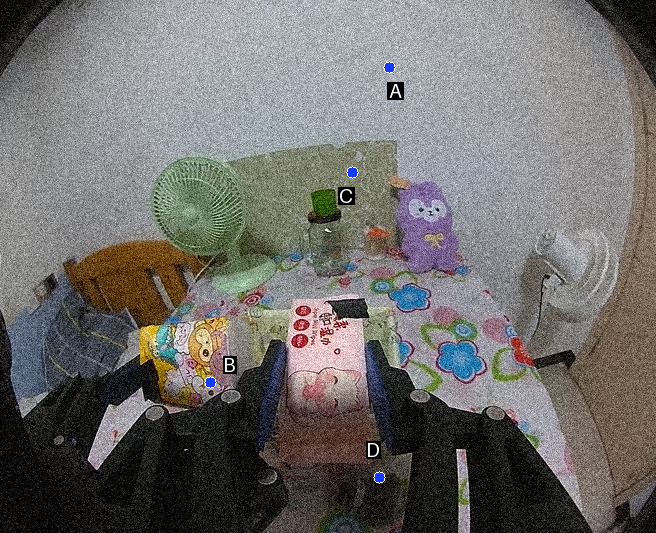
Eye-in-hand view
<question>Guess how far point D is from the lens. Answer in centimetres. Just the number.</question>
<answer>17.9</answer>
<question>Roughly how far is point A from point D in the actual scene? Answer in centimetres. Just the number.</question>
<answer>74.3</answer>
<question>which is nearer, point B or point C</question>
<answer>point B</answer>
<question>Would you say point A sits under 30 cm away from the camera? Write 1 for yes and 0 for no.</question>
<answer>0</answer>
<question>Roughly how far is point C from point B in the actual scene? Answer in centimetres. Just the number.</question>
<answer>58.8</answer>
